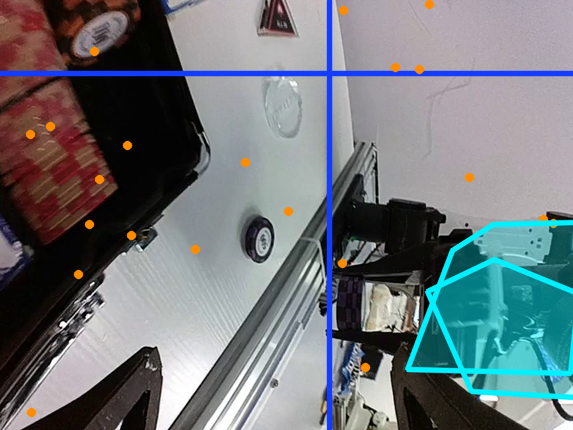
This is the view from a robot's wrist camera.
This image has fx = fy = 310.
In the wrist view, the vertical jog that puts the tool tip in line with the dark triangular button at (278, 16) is 148 mm up.
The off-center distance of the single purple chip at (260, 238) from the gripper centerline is 15 mm to the left.
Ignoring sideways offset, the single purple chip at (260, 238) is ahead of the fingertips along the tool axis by 172 mm.
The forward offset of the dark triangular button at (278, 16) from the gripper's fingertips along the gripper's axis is 251 mm.
